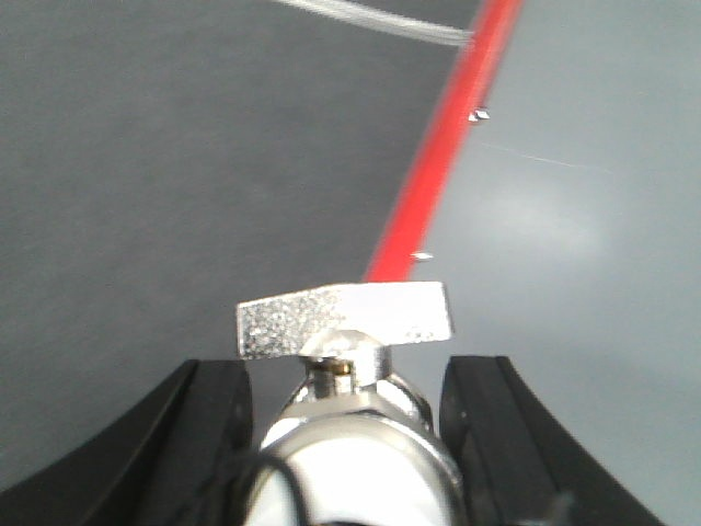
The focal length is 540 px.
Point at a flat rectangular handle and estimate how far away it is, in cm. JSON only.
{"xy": [345, 318], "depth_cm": 13.8}
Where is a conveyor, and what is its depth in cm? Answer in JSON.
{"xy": [165, 166], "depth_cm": 52.8}
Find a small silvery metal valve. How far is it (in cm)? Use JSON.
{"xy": [349, 429], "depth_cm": 9.5}
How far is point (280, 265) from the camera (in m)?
0.484
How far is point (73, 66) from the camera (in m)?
0.590
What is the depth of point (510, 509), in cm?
7.3
